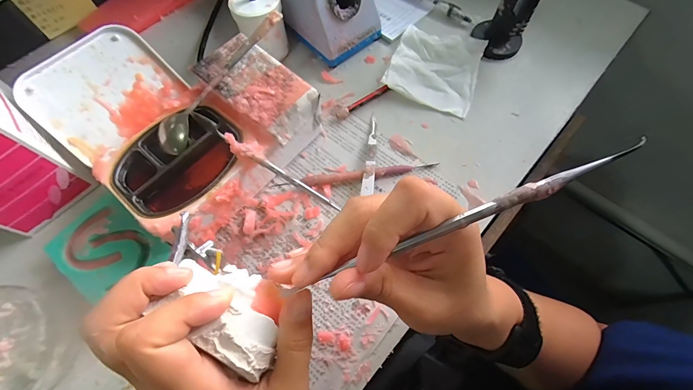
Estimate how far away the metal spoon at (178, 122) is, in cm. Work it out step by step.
Opposite edges: (273, 10), (167, 153)
Actual span across the line of sight ≈ 17.2 cm
Span in the image = sqrt((273 - 167)^2 + (153 - 10)^2) = 178 px
Focal length ≈ 320 px
Depth = focal length * actual span / span in the image = 320 * 17.2 / 178 = 30.9 cm
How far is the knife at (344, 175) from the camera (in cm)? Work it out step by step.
Opposite edges: (274, 184), (433, 167)
Actual span across the line of sight ≈ 16.4 cm
Span in the image = sqrt((433 - 274)^2 + (184 - 167)^2) = 160 px
Depth = focal length * actual span / span in the image = 320 * 16.4 / 160 = 32.8 cm
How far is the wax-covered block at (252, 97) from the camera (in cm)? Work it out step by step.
Opposite edges: (217, 48), (315, 137)
Actual span across the line of sight ≈ 13.9 cm
Span in the image = sqrt((315 - 217)^2 + (137 - 48)^2) = 132 px
Depth = focal length * actual span / span in the image = 320 * 13.9 / 132 = 33.7 cm
